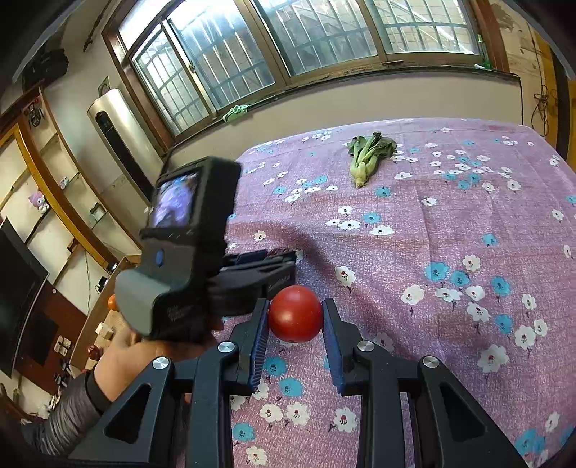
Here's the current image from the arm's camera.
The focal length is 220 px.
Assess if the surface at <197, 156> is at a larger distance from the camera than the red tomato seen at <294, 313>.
yes
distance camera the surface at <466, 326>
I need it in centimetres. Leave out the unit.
12.7
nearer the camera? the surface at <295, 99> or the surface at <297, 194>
surface at <297, 194>
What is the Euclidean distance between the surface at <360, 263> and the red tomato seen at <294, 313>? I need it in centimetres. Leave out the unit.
12.5
